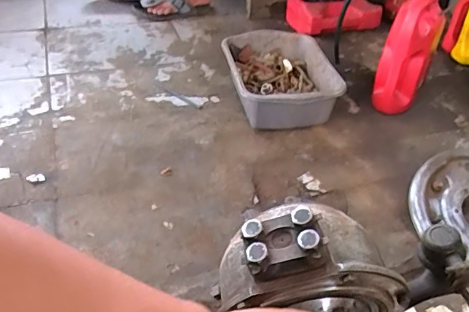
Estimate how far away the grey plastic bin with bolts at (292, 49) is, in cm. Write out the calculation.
Edges: (232, 81), (345, 81)
Real size ≈ 29.8 cm
Size in the image = 345 - 232 = 113 px
Focal length ≈ 470 px
Distance from the camera = focal length · real size / size in the image = 470 · 29.8 / 113 = 123.9 cm
